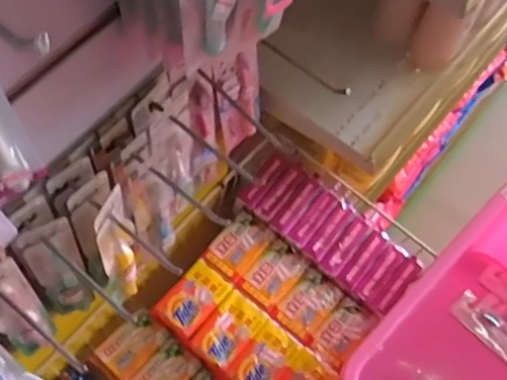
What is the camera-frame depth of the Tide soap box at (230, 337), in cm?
85.7
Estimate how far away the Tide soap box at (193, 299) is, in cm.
87.4
